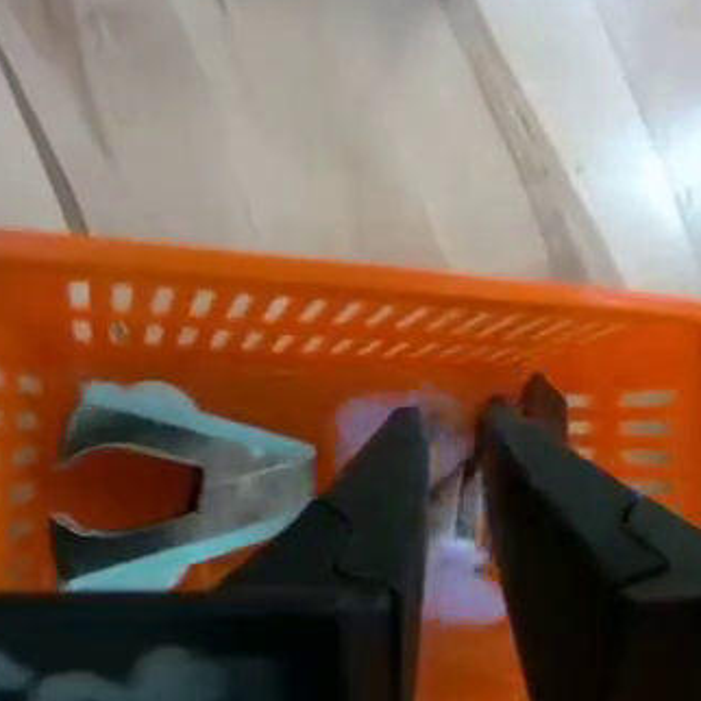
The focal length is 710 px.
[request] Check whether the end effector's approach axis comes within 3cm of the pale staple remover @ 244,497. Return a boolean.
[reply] False
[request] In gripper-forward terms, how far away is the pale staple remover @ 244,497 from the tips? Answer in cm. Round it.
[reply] The pale staple remover @ 244,497 is 3cm ahead.
